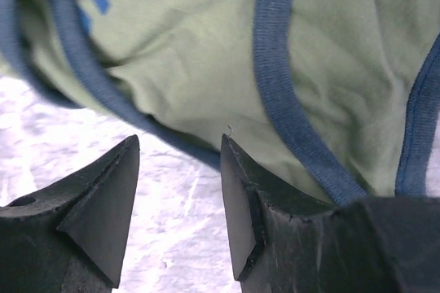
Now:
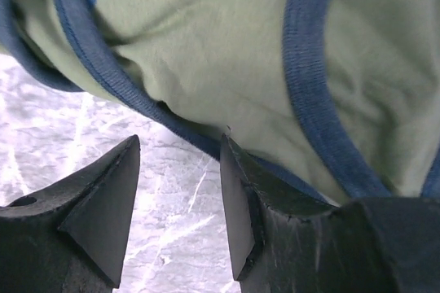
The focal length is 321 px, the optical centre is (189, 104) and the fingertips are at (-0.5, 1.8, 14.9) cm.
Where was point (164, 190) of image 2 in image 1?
[161, 195]
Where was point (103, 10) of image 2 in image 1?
[97, 37]
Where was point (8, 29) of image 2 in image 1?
[19, 58]
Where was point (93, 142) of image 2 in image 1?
[96, 154]
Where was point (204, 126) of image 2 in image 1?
[190, 135]
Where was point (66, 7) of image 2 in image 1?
[66, 37]
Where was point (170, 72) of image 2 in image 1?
[156, 87]
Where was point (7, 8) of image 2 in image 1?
[18, 40]
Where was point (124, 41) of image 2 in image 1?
[116, 63]
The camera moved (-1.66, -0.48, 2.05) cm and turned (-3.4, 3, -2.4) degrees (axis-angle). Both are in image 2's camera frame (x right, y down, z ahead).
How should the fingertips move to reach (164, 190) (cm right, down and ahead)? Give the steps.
Same point in image 1: (161, 195)
Lens distortion: small
With the camera's turn undone = (161, 195) rotated by (3.4, -3, 2.4) degrees = (141, 174)
Shift in x = 141 - 164 = -23 px
Pixels from centre = 141 - 189 = -48 px
Depth = (focal length * move right - pixels from centre * move ahead) / shift = (321 * (-1.66) - (-48) * 2.05) / (-23) = (-532.86 - (-98.4)) / (-23) = -434.46 / (-23) = 18.9 cm
Right of the camera = (x - centre x) * depth / focal length = (164 - 189) * 18.9 / 321 = -1.5 cm
Down from the camera = (y - centre y) * depth / focal length = (190 - 104) * 18.9 / 321 = 5.1 cm
From the fingertips = (right, down, depth) - fingertips = (-1.5, 5.1, 18.9) - (-0.5, 1.8, 14.9) = (-1.0, 3.3, 4.0) cm
Would the fingertips close on that exact spot? no
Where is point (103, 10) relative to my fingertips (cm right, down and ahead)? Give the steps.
Same point in image 1: (97, 37)
Lens distortion: small
With the camera's turn undone = (97, 37) rotated by (3.4, -3, 2.4) degrees = (80, 11)
Shift in x = 80 - 103 = -23 px
Pixels from centre = 80 - 189 = -109 px
Depth = (focal length * move right - pixels from centre * move ahead) / shift = (321 * (-1.66) - (-109) * 2.05) / (-23) = (-532.86 - (-223.45)) / (-23) = -309.41 / (-23) = 13.5 cm
Right of the camera = (x - centre x) * depth / focal length = (103 - 189) * 13.5 / 321 = -3.6 cm
Down from the camera = (y - centre y) * depth / focal length = (10 - 104) * 13.5 / 321 = -4.0 cm
From the fingertips = (right, down, depth) - fingertips = (-3.6, -4.0, 13.5) - (-0.5, 1.8, 14.9) = (-3.1, -5.8, -1.4) cm
Would the fingertips close on that exact spot? no
